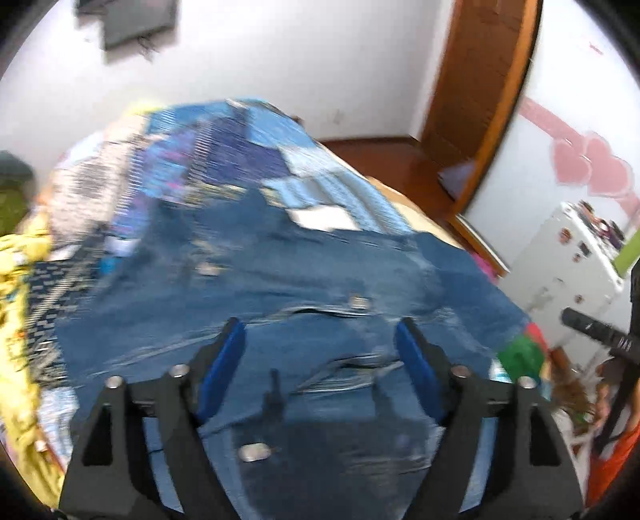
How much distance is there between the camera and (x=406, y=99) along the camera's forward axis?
166.1 centimetres

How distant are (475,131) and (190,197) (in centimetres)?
190.9

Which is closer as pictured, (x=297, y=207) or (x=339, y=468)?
(x=339, y=468)

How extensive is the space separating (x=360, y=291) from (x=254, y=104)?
679mm

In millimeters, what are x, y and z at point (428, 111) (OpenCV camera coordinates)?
(925, -1264, 1704)

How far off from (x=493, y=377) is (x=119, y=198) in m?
0.723

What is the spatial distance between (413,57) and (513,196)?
4.531 ft

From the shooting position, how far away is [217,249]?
10.89 inches

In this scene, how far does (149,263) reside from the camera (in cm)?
24.3

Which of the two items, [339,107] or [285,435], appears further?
[339,107]

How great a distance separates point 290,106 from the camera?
135.3cm

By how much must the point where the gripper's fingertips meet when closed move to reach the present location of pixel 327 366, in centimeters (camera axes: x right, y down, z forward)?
(0.6, 6.8, 8.9)

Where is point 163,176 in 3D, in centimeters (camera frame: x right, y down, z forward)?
(-31.3, -16.3, 39.8)

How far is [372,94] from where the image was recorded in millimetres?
1515

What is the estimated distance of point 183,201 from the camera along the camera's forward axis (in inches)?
13.34

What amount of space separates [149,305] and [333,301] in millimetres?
215

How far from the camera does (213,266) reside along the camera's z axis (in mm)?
265

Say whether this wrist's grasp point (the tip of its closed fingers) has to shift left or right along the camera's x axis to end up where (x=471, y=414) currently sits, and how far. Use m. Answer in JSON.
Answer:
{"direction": "right", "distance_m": 0.044}

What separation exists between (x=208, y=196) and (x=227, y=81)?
118.2 centimetres

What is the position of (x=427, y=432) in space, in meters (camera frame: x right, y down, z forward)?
(0.091, 0.149, 0.157)

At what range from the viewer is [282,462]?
0.143 metres

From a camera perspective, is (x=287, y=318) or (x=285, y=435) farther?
(x=287, y=318)

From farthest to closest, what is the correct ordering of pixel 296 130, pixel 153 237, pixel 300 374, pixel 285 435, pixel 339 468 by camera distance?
pixel 296 130 → pixel 153 237 → pixel 300 374 → pixel 285 435 → pixel 339 468

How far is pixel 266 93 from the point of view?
1.210 m

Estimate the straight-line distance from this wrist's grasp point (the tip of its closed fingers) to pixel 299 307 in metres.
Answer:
0.133

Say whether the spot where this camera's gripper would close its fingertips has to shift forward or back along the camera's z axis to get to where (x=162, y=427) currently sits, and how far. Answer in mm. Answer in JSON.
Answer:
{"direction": "back", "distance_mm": 86}

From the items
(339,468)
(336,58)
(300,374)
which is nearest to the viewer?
(339,468)
